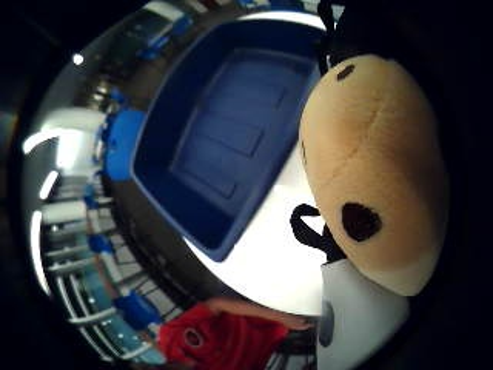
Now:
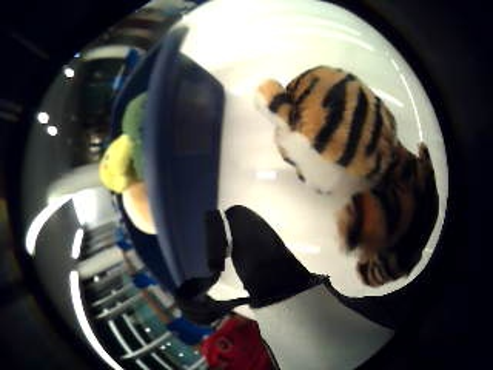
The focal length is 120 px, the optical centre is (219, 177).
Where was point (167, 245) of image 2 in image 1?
moved
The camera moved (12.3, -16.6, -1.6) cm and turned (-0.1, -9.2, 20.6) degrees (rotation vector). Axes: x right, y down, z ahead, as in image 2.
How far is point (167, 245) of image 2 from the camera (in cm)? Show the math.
Same point in image 1: it moved, so can't triangulate
Estimated depth ≈ 10.3 cm
